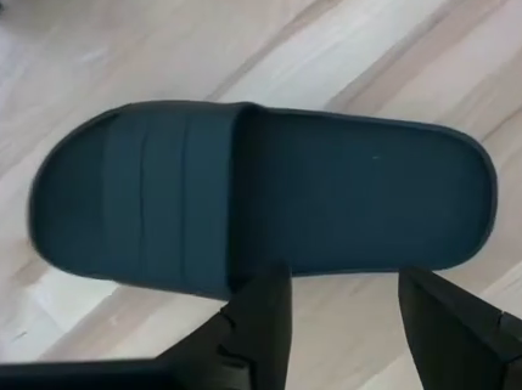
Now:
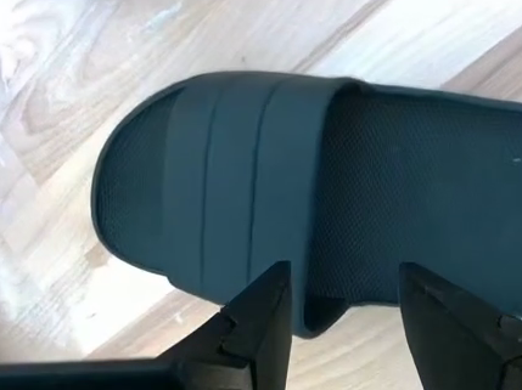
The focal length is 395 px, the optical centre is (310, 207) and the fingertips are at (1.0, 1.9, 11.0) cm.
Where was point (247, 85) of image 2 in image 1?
[171, 111]
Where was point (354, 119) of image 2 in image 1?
[256, 135]
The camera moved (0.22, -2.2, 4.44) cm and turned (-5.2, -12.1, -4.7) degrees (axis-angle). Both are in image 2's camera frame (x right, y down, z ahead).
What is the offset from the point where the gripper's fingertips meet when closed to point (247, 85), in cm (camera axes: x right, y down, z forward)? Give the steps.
Match in image 1: (171, 111)
Lens distortion: small
Corrected for the turn = (171, 111) rotated by (5.2, 12.1, 4.7) degrees = (266, 70)
Shift in x = 266 - 247 = 19 px
Pixels from centre = 266 - 310 = -44 px
Depth = (focal length × move right - pixels from centre × move ahead) / shift = (395 × 0.22 - (-44) × 4.44) / 19 = (86.9 - (-195.36)) / 19 = 282.26 / 19 = 14.9 cm
Right of the camera = (x - centre x) × depth / focal length = (247 - 310) × 14.9 / 395 = -2.4 cm
Down from the camera = (y - centre y) × depth / focal length = (85 - 207) × 14.9 / 395 = -4.6 cm
Offset = (right, down, depth) - fingertips = (-2.4, -4.6, 14.9) - (1.0, 1.9, 11.0) = (-3.4, -6.5, 3.9) cm
If I closed now, would that point be between the fingertips? no
